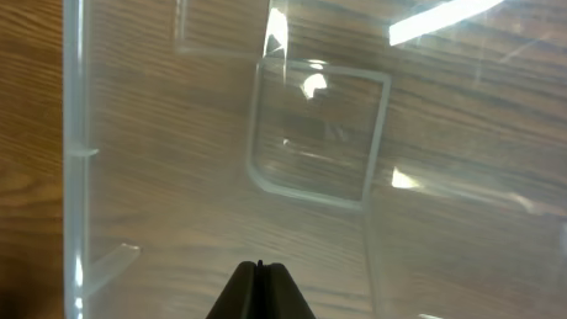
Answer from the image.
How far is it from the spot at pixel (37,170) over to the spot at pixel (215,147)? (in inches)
5.3 in
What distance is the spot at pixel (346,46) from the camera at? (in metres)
0.211 m
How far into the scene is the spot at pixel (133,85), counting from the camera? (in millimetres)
238 mm
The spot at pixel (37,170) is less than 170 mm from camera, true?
no
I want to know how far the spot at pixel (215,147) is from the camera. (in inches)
9.5 in
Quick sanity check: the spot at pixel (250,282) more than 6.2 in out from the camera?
no
